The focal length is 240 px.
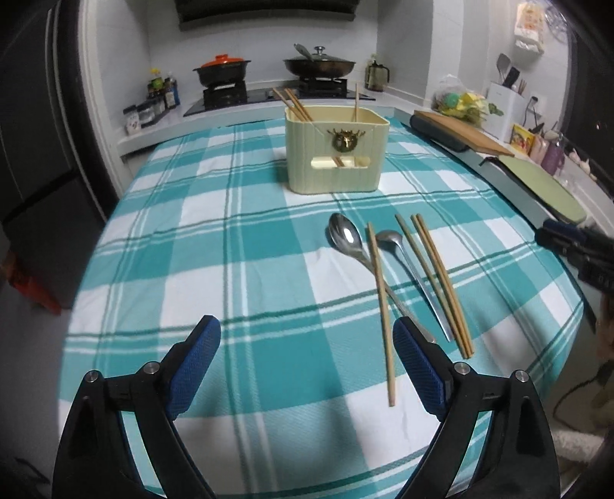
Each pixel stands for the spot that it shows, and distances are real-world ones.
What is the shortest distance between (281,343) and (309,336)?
0.089 ft

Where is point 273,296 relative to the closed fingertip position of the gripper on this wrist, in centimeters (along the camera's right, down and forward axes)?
(-3.3, 1.0, 11.8)

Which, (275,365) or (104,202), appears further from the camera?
(104,202)

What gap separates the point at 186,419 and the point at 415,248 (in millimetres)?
327

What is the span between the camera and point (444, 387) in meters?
0.061

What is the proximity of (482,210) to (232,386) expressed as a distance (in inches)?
19.67

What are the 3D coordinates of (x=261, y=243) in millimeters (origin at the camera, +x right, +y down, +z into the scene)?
(-56, -14, 304)

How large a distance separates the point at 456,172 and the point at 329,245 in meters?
0.434

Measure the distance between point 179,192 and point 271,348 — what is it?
1.155 feet

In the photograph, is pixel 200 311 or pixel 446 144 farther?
pixel 446 144

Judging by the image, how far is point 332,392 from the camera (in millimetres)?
177

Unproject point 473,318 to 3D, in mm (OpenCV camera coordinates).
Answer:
(198, 75, 220)

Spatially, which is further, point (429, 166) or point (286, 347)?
point (429, 166)

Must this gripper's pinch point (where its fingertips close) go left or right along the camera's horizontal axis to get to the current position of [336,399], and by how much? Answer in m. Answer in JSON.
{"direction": "right", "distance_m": 0.027}

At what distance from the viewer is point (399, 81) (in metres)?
0.901

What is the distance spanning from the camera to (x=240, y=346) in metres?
0.207

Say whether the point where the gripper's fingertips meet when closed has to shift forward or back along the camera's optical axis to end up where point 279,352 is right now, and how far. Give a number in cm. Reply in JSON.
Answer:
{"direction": "forward", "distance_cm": 7.4}

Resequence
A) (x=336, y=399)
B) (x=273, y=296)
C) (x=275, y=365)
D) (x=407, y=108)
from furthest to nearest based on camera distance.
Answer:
(x=407, y=108) > (x=273, y=296) > (x=275, y=365) > (x=336, y=399)

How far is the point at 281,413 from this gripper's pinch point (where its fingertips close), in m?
0.105

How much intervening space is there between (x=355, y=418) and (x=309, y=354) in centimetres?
7.4

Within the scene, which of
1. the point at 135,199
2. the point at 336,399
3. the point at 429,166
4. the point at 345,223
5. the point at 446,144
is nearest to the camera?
the point at 336,399

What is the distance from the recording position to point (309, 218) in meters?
0.337

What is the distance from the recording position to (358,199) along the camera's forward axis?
14.70 inches

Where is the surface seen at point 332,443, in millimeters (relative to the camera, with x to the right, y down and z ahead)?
(22, 152, 145)

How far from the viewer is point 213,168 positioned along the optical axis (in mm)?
456

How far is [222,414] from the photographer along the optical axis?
6.28 inches

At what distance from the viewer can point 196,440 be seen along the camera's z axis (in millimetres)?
139
